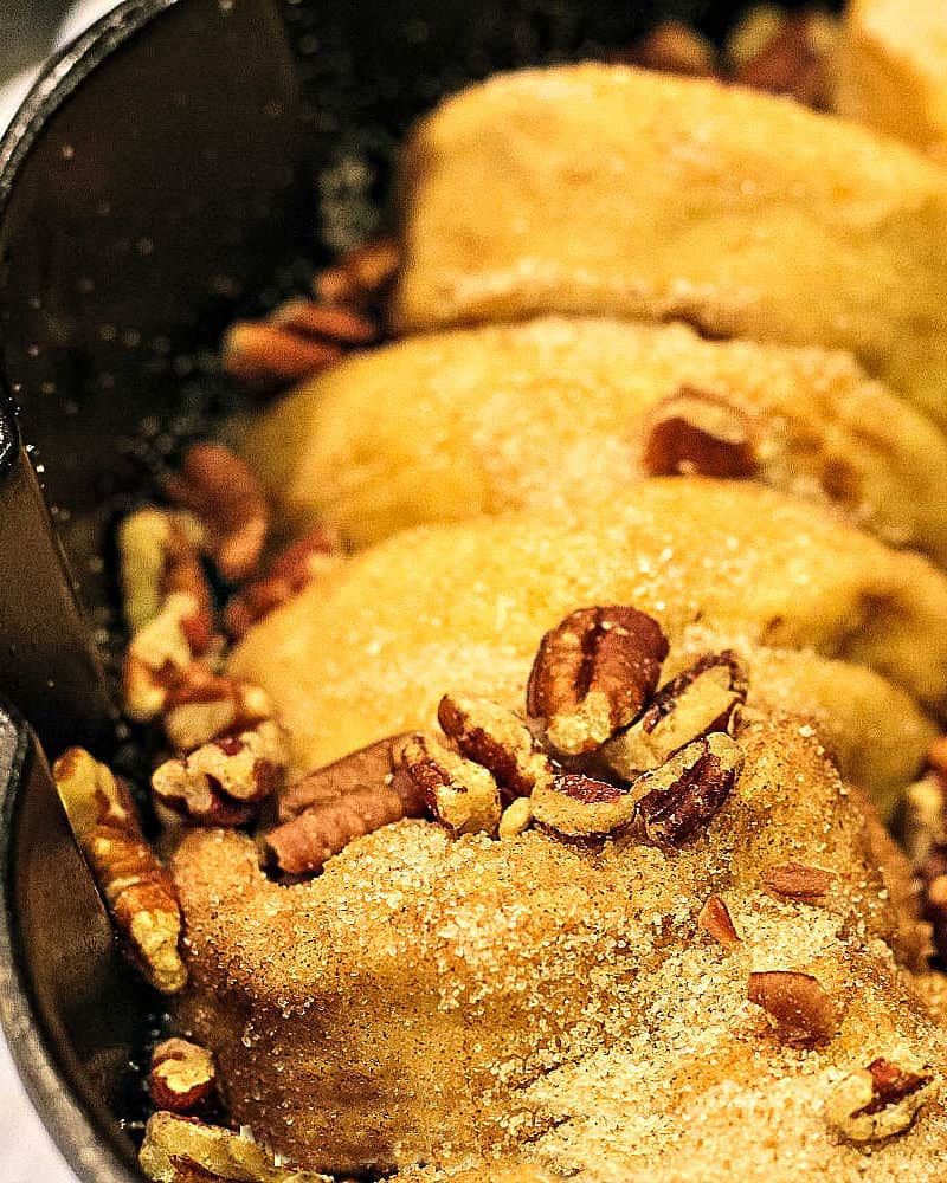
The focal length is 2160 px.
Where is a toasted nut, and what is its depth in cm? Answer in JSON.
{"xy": [124, 866], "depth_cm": 23.8}
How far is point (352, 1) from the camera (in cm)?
31.0
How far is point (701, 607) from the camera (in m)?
0.247
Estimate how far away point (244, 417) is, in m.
0.313
